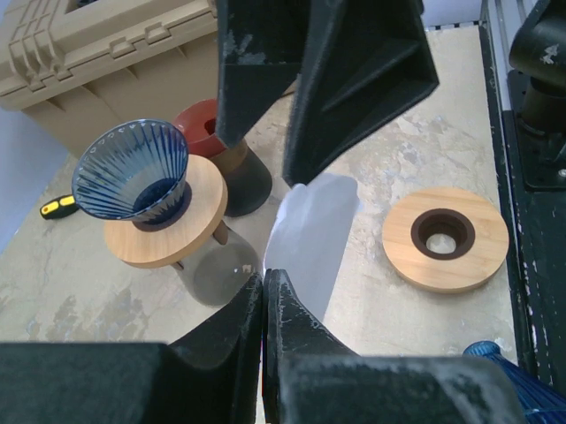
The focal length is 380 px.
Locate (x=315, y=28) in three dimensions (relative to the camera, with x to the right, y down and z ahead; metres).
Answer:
(0.012, -0.069, 0.143)

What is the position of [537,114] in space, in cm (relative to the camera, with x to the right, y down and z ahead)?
(28.1, -10.8, 41.1)

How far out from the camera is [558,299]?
335mm

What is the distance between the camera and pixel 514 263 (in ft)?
1.21

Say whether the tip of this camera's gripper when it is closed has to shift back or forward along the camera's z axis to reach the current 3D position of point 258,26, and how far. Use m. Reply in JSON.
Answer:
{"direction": "forward", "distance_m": 0.063}

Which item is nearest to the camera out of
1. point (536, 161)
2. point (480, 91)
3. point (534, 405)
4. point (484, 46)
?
point (534, 405)

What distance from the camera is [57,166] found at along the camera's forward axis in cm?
70.9

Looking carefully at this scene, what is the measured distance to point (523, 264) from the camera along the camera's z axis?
36.2 cm

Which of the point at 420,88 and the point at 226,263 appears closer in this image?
the point at 420,88

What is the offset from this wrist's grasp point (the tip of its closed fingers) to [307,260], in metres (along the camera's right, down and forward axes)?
(0.016, -0.003, 0.032)

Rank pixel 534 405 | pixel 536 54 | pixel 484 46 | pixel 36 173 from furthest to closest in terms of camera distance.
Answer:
pixel 36 173 → pixel 484 46 → pixel 536 54 → pixel 534 405

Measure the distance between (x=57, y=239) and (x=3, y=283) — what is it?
94 millimetres

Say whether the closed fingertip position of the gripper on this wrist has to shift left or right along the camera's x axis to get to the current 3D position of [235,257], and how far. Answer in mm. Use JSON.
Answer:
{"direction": "left", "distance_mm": 46}

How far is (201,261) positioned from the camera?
36.8 centimetres

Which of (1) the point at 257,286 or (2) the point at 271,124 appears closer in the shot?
(1) the point at 257,286

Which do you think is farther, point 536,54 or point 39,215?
point 39,215

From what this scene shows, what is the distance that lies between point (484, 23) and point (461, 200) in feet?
1.25

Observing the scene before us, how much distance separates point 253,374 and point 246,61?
17.6 cm

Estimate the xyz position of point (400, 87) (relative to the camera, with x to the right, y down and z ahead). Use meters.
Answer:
(0.052, -0.056, 0.168)

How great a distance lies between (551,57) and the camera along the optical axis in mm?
337

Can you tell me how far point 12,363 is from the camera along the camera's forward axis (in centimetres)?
3.3

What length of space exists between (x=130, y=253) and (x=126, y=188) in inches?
2.27

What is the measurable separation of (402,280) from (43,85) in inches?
19.94

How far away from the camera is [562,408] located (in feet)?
0.80

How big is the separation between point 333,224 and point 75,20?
476 millimetres

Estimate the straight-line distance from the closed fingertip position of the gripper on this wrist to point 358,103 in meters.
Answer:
0.08

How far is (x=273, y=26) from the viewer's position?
21.6 cm
